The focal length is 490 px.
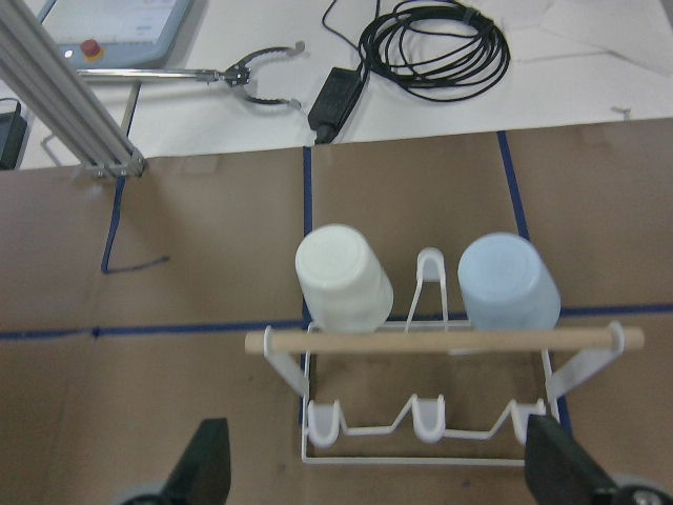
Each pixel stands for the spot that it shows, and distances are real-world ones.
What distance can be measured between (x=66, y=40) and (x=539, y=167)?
0.808 m

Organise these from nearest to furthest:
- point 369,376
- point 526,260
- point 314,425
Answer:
point 314,425 → point 526,260 → point 369,376

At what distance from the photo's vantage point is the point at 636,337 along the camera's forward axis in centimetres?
30.5

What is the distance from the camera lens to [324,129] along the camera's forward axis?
0.696 metres

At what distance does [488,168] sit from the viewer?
1.868 ft

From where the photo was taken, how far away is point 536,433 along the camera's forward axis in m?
0.137

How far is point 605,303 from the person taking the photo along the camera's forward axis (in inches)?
19.10

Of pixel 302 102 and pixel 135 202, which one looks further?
pixel 302 102

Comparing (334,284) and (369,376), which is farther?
(369,376)

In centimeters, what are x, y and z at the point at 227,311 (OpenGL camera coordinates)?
(-12.0, -6.4, -53.0)

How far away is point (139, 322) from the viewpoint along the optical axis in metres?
0.537

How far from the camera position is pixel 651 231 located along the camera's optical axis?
20.15 inches

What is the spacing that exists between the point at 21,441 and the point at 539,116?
29.28 inches

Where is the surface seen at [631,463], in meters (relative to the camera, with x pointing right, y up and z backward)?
(0.254, -0.183, -0.421)

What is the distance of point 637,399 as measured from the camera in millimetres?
442

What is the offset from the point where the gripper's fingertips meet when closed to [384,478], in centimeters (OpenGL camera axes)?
(2.9, -14.6, -28.0)

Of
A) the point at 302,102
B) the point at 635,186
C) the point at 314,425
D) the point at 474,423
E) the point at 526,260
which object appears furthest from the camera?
the point at 302,102

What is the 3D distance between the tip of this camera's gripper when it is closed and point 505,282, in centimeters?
22.5

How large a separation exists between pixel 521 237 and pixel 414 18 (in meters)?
0.454

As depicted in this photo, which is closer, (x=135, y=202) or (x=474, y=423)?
(x=474, y=423)

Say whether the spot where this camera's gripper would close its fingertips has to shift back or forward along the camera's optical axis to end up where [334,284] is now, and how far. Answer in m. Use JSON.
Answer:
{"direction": "forward", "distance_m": 0.200}

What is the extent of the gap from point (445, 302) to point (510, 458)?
0.152 metres

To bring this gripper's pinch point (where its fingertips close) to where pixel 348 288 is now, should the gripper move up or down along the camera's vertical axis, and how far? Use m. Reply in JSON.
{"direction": "up", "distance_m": 0.030}

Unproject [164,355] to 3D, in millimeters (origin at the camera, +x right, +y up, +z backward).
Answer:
(-184, -108, -517)

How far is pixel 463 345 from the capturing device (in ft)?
1.014

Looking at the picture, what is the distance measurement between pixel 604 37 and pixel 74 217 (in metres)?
0.796

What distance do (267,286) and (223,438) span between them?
40.1cm
